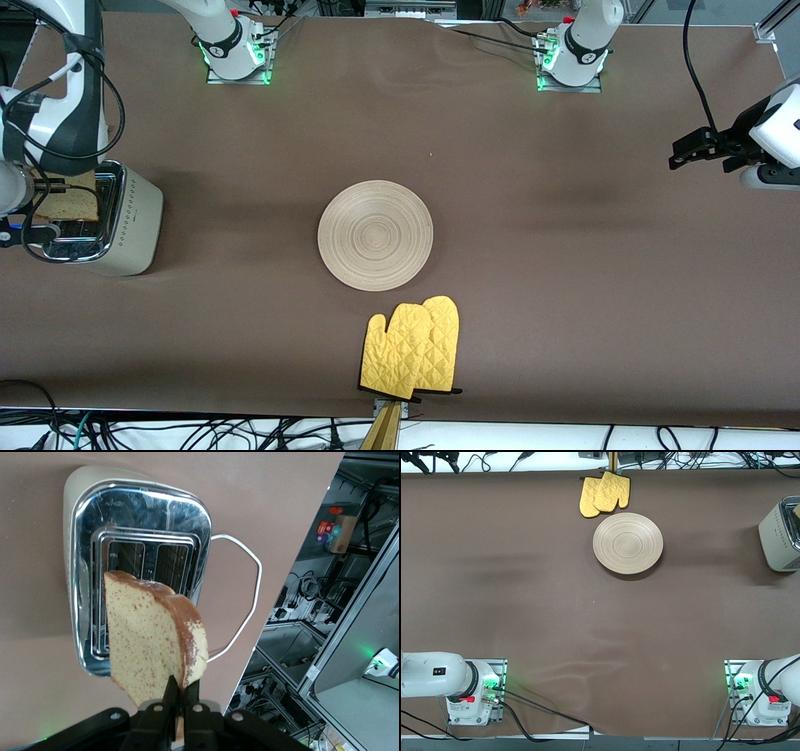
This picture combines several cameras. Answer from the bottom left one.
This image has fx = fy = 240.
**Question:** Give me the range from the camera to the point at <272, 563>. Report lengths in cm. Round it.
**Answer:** The depth is 64 cm.

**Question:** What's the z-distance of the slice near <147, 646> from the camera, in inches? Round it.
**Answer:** I'd estimate 7 in.

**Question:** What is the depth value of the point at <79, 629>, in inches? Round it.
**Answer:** About 11 in from the camera.

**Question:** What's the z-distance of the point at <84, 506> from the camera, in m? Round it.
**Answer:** I'd estimate 0.21 m.

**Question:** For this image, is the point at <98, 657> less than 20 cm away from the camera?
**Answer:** no

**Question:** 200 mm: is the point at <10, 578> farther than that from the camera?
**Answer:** yes

